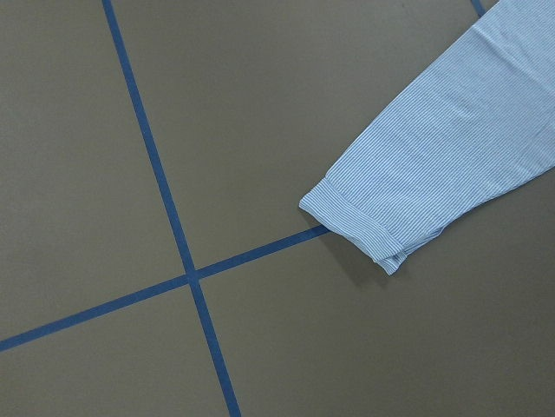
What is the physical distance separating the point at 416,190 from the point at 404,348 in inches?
6.12

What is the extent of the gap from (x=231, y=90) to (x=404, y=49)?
19.7cm

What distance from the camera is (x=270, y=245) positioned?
0.405 m

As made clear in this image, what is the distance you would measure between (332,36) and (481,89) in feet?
0.562

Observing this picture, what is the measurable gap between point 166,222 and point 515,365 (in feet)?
1.195

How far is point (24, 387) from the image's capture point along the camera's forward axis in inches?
14.97

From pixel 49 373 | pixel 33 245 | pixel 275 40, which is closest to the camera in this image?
pixel 49 373

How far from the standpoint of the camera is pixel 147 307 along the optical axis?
1.291 ft

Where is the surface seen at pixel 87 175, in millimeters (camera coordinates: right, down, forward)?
(-199, -36, 421)

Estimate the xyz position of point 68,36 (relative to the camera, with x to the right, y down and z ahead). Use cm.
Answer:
(-23.6, -19.7, 45.4)

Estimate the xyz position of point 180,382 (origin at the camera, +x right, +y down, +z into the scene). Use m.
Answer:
(-0.091, 0.161, 0.379)

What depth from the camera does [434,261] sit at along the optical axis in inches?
15.72

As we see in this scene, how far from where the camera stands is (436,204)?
0.406m

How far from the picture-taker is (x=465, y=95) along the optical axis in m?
0.433

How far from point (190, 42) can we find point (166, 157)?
137mm

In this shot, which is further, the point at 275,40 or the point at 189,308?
the point at 275,40

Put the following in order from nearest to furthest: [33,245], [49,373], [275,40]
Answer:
[49,373], [33,245], [275,40]

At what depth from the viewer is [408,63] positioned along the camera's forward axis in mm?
443

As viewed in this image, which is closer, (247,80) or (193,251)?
(193,251)

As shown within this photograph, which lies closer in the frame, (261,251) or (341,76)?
(261,251)

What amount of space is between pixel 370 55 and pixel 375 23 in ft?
0.129

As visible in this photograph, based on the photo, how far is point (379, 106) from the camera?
43.4cm

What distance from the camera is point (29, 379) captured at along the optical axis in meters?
0.382
